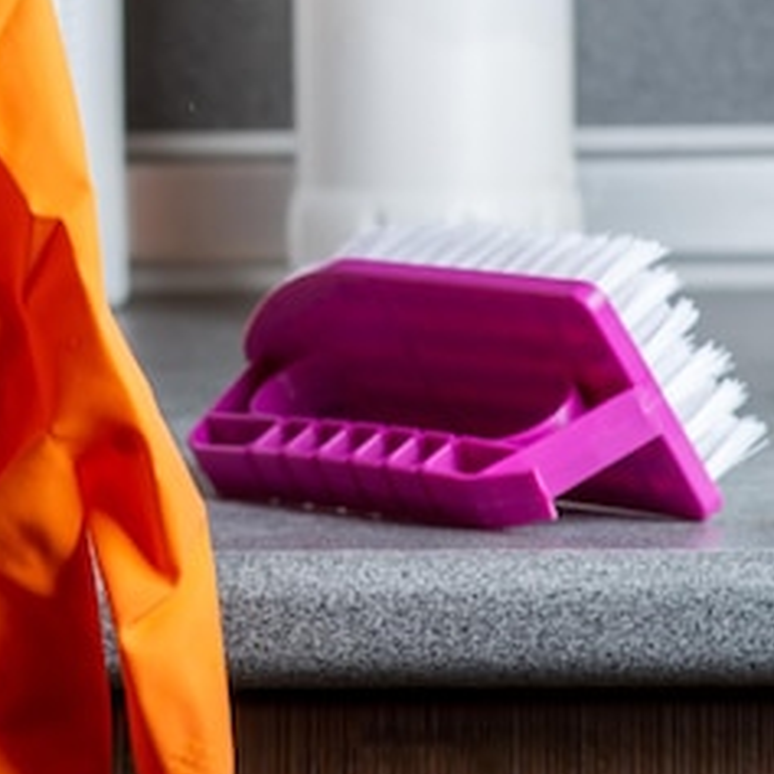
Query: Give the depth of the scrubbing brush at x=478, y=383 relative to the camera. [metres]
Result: 0.976 meters.
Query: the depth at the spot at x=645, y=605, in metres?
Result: 0.910 meters.
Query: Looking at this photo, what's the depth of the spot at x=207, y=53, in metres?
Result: 1.316 meters.
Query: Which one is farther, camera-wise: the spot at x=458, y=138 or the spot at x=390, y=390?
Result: The spot at x=458, y=138.
